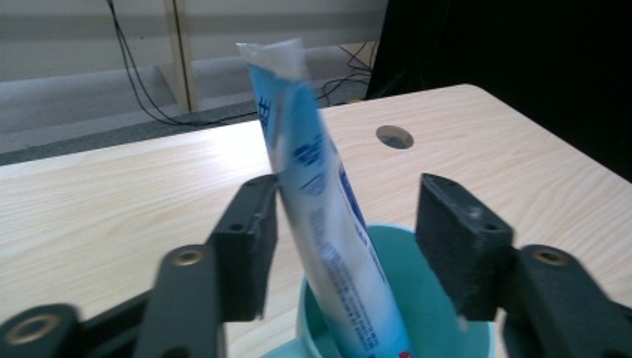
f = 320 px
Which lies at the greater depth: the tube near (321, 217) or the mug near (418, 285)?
mug
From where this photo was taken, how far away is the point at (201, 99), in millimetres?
1509
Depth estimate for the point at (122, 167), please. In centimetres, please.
31.3
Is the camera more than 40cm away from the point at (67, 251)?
nope
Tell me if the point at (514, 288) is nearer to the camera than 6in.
yep
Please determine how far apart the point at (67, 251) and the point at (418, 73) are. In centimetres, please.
135.2
